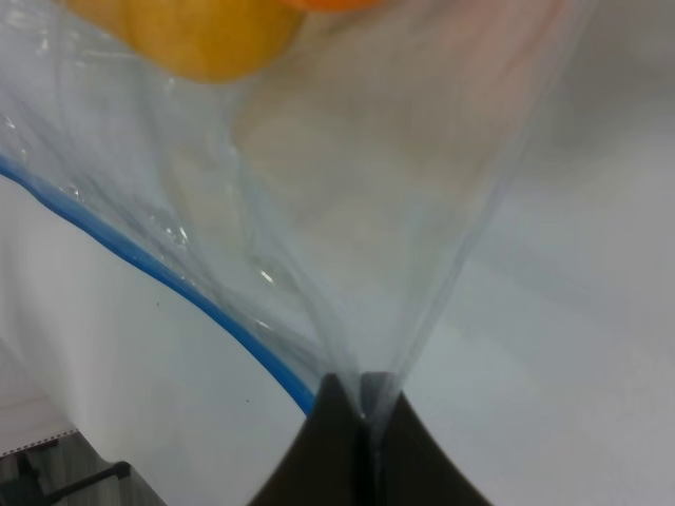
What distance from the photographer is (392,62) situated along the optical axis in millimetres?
208

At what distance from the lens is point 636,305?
16.0 centimetres

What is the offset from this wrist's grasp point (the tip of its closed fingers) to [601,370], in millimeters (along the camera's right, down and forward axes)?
(66, 0, 51)

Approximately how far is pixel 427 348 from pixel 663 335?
0.080 meters

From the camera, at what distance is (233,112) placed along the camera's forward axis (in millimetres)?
283

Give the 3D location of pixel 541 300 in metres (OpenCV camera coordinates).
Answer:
(0.058, 0.012, 0.181)

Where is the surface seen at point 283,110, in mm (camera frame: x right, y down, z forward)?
(-21, -59, 256)

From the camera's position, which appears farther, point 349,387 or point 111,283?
point 111,283

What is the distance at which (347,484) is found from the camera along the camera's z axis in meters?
0.081

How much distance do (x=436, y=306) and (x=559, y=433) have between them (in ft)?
0.178

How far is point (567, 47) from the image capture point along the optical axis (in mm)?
163

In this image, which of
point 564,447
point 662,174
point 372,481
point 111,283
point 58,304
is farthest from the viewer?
point 58,304

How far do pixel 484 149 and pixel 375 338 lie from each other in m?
0.086

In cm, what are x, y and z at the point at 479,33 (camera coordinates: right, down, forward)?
(4.1, -6.4, 18.2)

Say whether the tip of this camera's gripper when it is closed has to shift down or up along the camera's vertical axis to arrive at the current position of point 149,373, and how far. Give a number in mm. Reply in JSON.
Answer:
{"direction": "down", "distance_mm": 42}

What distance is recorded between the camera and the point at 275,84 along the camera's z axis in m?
0.256

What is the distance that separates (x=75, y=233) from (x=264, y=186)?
0.240 m

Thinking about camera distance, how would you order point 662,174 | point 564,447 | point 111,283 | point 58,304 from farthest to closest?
point 58,304
point 111,283
point 564,447
point 662,174

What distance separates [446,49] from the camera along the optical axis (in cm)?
19.2

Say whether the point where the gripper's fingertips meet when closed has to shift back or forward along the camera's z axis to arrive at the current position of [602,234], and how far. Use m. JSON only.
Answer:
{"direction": "forward", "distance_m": 0.045}

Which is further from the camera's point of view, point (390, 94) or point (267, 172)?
point (267, 172)

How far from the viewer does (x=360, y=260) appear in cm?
24.0

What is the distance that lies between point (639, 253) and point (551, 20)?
0.209ft

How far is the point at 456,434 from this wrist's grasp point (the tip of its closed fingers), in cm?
10.6

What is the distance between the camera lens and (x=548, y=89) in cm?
16.9

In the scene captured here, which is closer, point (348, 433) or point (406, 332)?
point (348, 433)

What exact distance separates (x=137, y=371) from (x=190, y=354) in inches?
3.10
